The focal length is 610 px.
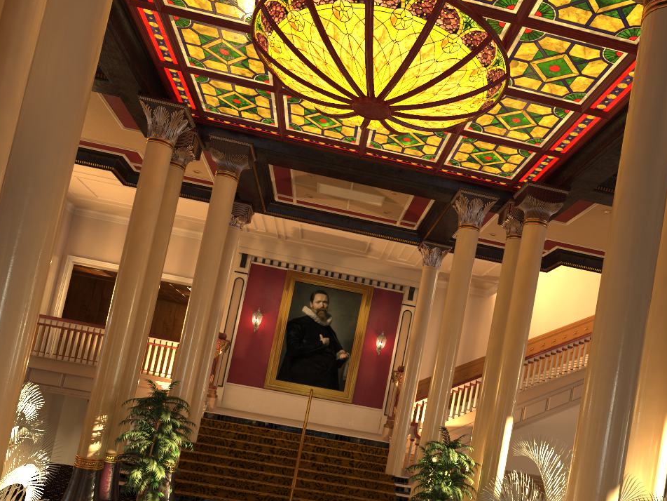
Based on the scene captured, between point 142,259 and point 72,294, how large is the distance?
1258 centimetres

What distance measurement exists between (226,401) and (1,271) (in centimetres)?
1374

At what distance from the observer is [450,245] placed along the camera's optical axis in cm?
1296

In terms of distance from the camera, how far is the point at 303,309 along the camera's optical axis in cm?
1762

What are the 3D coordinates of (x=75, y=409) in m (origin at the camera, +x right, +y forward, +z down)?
(-8.10, 19.45, 5.02)

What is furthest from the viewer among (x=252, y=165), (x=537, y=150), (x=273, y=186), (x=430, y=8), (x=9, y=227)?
(x=273, y=186)

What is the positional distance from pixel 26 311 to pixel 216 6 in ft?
15.0

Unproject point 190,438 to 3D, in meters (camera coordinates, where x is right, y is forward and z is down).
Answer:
(-2.82, 12.02, 3.74)

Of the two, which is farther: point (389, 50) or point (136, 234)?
point (136, 234)

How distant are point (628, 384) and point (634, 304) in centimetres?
54

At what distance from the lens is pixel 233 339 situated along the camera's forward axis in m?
17.3

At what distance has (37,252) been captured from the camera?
3.95 m

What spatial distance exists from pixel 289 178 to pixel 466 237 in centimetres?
387

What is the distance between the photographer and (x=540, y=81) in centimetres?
722

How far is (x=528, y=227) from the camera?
30.0 feet

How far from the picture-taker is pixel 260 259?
17973mm

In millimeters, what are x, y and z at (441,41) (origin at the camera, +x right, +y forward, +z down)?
(1050, 6449, -2037)

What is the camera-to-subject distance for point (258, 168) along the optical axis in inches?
449

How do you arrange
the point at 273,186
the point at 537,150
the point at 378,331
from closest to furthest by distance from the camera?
the point at 537,150 → the point at 273,186 → the point at 378,331

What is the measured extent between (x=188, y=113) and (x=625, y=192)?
6660 millimetres

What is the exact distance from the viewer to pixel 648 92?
4.34m
